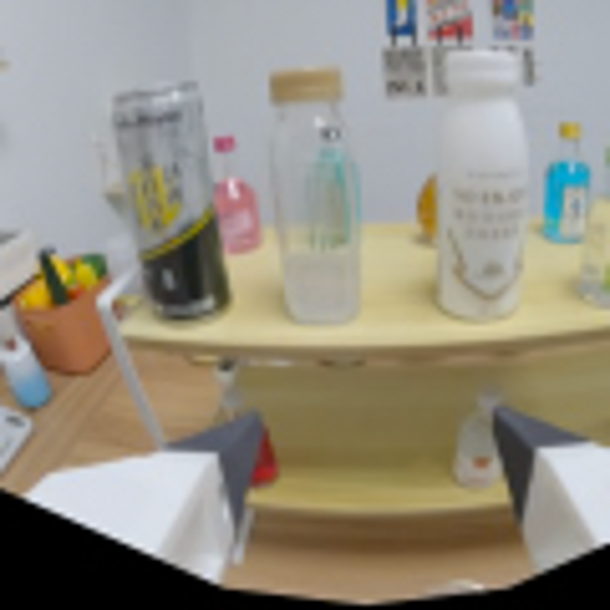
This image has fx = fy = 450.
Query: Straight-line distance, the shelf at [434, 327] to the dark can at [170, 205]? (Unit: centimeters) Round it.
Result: Around 16 cm.
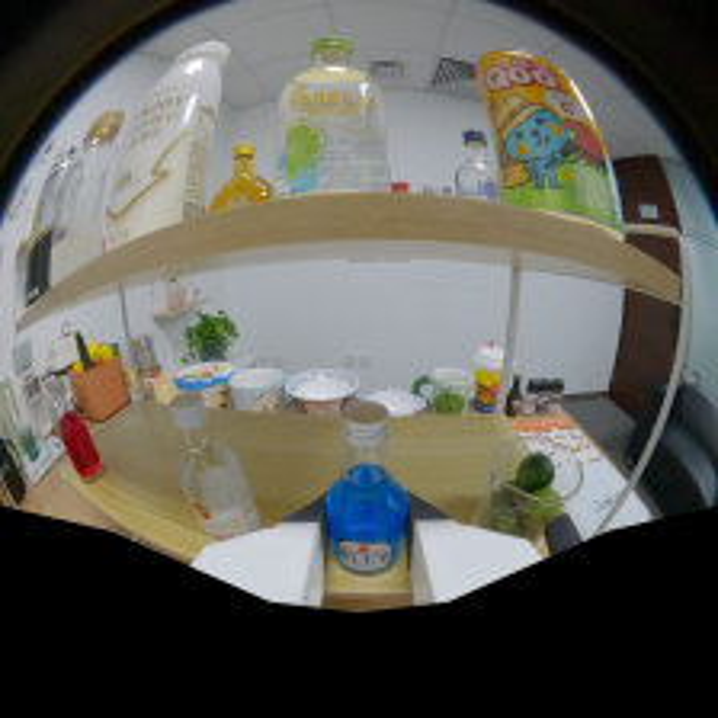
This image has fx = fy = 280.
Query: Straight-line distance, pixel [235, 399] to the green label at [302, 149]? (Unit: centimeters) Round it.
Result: Around 54 cm.
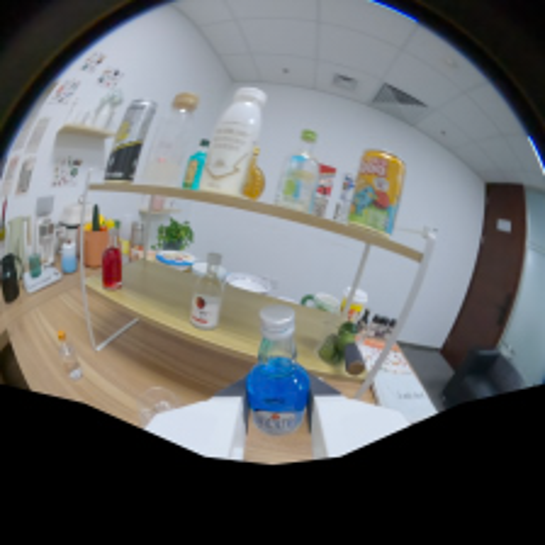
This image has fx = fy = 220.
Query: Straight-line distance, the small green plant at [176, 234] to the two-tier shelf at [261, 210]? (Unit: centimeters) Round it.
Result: Around 140 cm.
